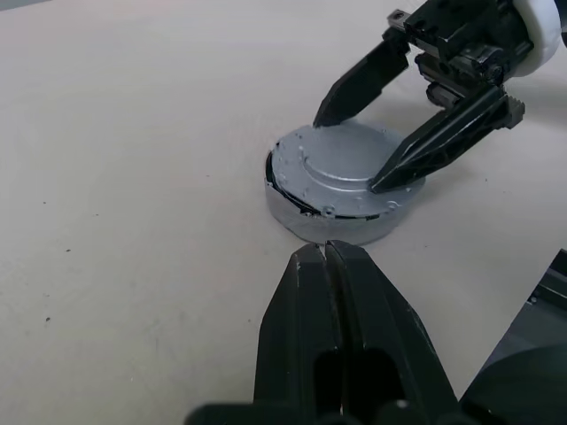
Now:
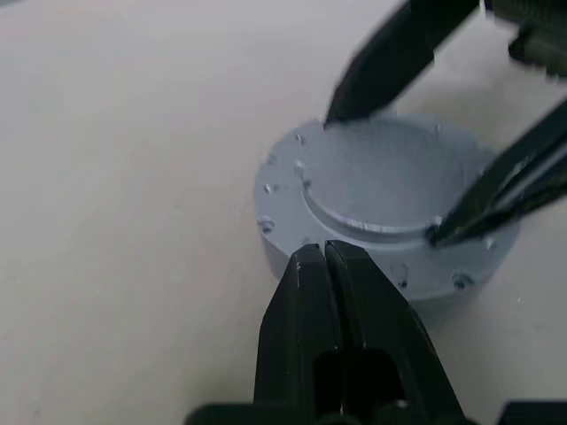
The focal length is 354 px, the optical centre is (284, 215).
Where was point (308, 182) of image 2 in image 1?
[307, 157]
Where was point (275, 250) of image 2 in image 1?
[286, 195]
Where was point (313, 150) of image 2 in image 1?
[309, 140]
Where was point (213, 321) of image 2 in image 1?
[243, 241]
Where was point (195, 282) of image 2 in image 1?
[230, 220]
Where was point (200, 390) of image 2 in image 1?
[238, 276]
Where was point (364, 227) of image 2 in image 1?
[339, 183]
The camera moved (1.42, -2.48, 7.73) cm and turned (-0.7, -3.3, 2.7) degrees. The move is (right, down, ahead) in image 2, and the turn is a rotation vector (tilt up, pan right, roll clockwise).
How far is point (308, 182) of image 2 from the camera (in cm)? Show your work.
Match in image 1: (307, 157)
Lens distortion: small
With the camera's turn undone = (307, 157) rotated by (0.7, 3.3, -2.7) degrees = (325, 151)
Parallax in y = 151 - 182 = -31 px
Pixels from centre = 151 - 215 = -64 px
Depth = (focal length * move down - pixels from centre * move ahead) / parallax = (354 * (-2.48) - (-64) * 7.73) / (-31) = (-877.92 - (-494.72)) / (-31) = -383.2 / (-31) = 12.4 cm
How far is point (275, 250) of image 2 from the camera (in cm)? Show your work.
Match in image 1: (286, 195)
Lens distortion: small
With the camera's turn undone = (286, 195) rotated by (0.7, 3.3, -2.7) degrees = (305, 190)
Parallax in y = 190 - 250 = -60 px
Pixels from centre = 190 - 215 = -25 px
Depth = (focal length * move down - pixels from centre * move ahead) / parallax = (354 * (-2.48) - (-25) * 7.73) / (-60) = (-877.92 - (-193.25)) / (-60) = -684.67 / (-60) = 11.4 cm
